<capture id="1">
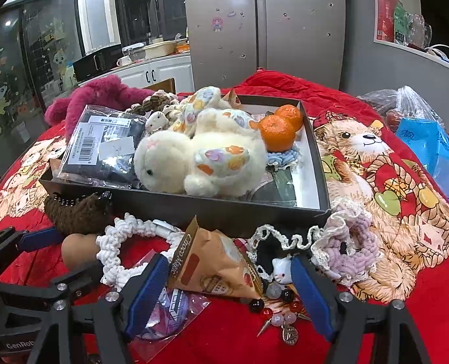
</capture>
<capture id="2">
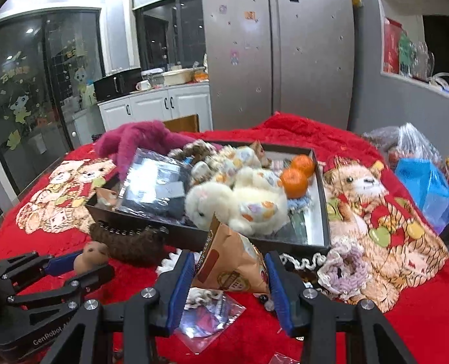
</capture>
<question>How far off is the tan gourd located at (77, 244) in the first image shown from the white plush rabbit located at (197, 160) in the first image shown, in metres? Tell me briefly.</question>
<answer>Somewhere around 0.113m.</answer>
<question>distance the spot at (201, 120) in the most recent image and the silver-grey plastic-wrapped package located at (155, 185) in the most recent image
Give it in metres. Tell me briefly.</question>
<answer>Straight line: 1.585m.</answer>
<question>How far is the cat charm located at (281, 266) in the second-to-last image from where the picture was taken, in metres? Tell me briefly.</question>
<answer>Close to 0.109m.</answer>
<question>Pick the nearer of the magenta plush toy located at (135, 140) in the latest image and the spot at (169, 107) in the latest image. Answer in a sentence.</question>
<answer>It looks like the magenta plush toy located at (135, 140) in the latest image is nearer.</answer>
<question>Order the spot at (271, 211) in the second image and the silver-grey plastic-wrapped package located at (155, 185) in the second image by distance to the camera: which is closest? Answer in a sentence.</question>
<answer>The spot at (271, 211) in the second image is nearer the lens.</answer>
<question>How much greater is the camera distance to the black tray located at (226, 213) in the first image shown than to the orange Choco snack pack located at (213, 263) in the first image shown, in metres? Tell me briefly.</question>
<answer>Approximately 0.028m.</answer>
